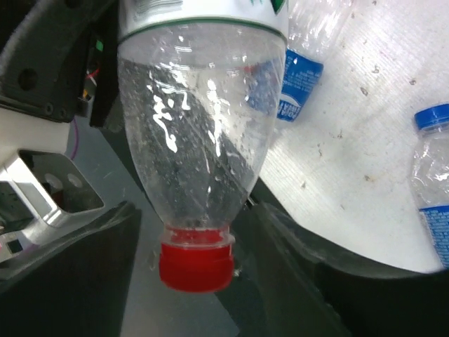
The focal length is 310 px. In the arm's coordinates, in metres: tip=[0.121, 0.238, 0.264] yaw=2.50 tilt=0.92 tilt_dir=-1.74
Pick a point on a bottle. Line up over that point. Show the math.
Bottle: at (193, 41)
Where the gripper would land: (305, 167)
Error right in the image ≈ 0.020 m (measured parallel to the ground, though from here the point appears left of the landing spot)
Error up in the image ≈ 0.065 m
Image right, in the arm's axes = (cos(yaw), sin(yaw)) = (cos(2.50), sin(2.50)) = (-0.801, 0.598)
Image up, in the arm's axes = (-sin(yaw), cos(yaw)) = (-0.598, -0.801)
Move = error right × image right + error up × image up = 0.020 × (-0.801, 0.598) + 0.065 × (-0.598, -0.801) = (-0.055, -0.040) m
Goal = tip + move = (0.121, 0.238) + (-0.055, -0.040) = (0.066, 0.198) m
Distance to move = √((-0.055)² + (-0.040)²) = 0.068 m
Lined up before the move (within 0.02 m)? 0.068 ≥ 0.02, so no
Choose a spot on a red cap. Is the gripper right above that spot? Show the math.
Red cap: at (195, 268)
Where the gripper would land: (305, 167)
Error right in the image ≈ 0.019 m (measured parallel to the ground, though from here the point appears left of the landing spot)
Error up in the image ≈ -0.017 m
Image right, in the arm's axes = (cos(yaw), sin(yaw)) = (cos(2.50), sin(2.50)) = (-0.801, 0.598)
Image up, in the arm's axes = (-sin(yaw), cos(yaw)) = (-0.598, -0.801)
Move = error right × image right + error up × image up = 0.019 × (-0.801, 0.598) + (-0.017) × (-0.598, -0.801) = (-0.005, 0.025) m
Goal = tip + move = (0.121, 0.238) + (-0.005, 0.025) = (0.116, 0.263) m
Distance to move = √((-0.005)² + 0.025²) = 0.025 m
Lined up (within 0.02 m)? 0.025 ≥ 0.02, so no
